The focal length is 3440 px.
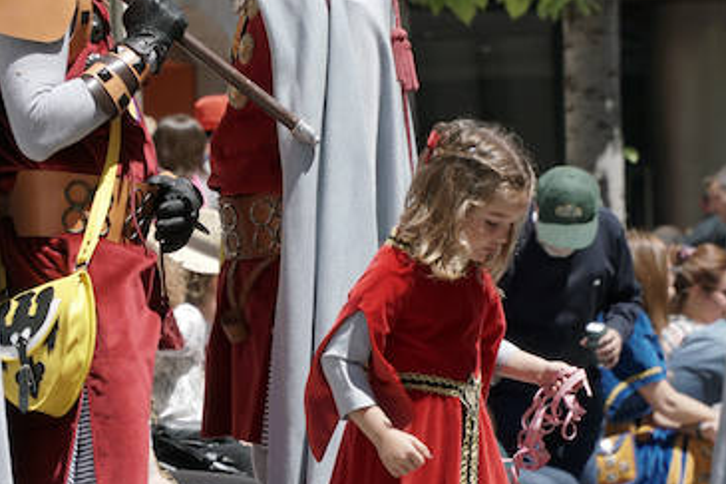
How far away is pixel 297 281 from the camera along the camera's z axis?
8.17 meters

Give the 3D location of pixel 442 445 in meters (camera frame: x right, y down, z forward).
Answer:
(0.19, 0.47, 8.01)

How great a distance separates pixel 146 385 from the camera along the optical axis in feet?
26.0

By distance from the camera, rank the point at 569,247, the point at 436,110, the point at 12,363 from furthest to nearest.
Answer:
1. the point at 436,110
2. the point at 569,247
3. the point at 12,363

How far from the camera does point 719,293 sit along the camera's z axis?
15294 millimetres

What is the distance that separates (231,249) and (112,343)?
70 cm

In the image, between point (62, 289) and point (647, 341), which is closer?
point (62, 289)

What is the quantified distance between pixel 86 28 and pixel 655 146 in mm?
24370

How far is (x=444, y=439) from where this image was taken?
26.3ft

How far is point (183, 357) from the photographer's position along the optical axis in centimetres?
1257

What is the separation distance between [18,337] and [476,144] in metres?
1.15

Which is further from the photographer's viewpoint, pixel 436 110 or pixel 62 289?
pixel 436 110

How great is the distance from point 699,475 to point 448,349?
6182 millimetres

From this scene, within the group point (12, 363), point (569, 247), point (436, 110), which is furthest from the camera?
point (436, 110)

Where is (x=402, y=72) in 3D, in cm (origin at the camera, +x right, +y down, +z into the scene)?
(10, -42, 846)

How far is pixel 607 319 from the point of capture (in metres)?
13.2

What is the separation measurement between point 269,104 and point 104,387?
77 cm

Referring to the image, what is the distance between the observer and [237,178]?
27.5 feet

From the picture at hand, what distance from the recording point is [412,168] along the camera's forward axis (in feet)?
27.8

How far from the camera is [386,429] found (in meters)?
7.83

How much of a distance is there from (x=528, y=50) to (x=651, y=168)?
1587mm

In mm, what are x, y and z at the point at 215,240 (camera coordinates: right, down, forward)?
(-582, -8, 13582)

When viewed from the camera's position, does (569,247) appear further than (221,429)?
Yes
